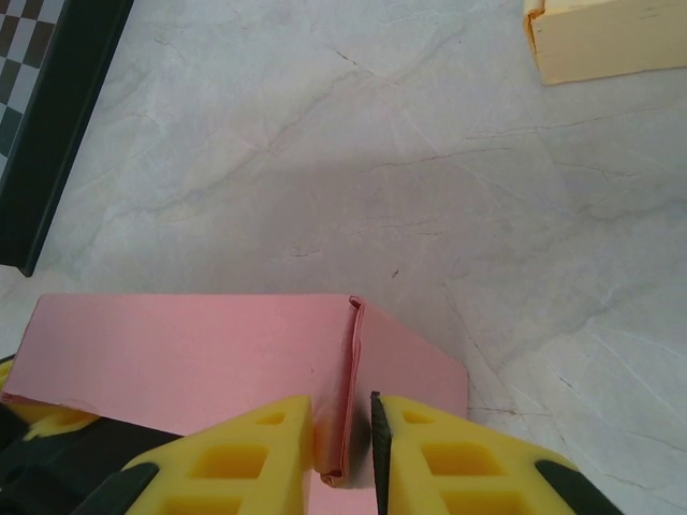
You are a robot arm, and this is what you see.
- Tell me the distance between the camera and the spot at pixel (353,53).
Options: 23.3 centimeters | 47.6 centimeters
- 23.3 centimeters
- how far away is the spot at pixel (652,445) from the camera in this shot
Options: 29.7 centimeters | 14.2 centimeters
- 14.2 centimeters
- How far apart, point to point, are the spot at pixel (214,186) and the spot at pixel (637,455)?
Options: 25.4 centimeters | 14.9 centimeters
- 25.4 centimeters
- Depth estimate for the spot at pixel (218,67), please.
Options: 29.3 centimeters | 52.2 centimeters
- 29.3 centimeters
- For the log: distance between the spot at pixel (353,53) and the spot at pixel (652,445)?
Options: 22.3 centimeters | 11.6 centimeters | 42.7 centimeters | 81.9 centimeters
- 22.3 centimeters
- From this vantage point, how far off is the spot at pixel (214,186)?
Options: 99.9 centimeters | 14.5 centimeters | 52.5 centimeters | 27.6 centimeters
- 27.6 centimeters
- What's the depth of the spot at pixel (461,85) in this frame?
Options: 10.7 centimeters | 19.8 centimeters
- 19.8 centimeters
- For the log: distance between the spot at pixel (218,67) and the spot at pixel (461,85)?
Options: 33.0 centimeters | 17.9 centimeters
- 17.9 centimeters
